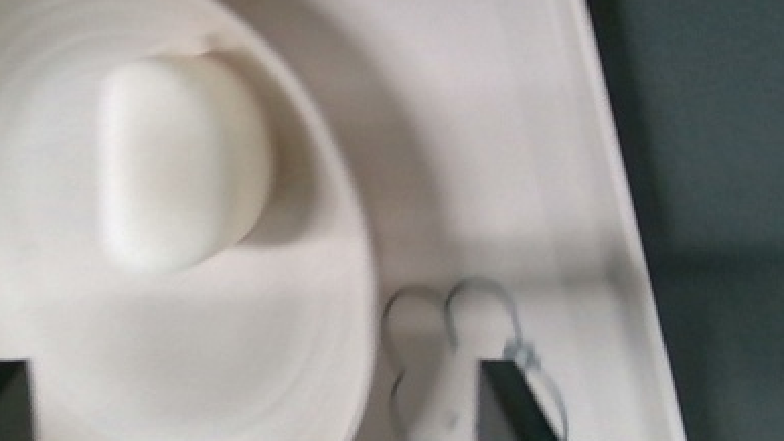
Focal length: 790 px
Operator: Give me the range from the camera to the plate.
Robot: 27.3 centimeters
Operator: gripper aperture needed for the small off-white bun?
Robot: 5.2 centimeters
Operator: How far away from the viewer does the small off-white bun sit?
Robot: 22.0 centimeters
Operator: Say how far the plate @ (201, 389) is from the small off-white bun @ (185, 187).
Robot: 9.2 centimeters
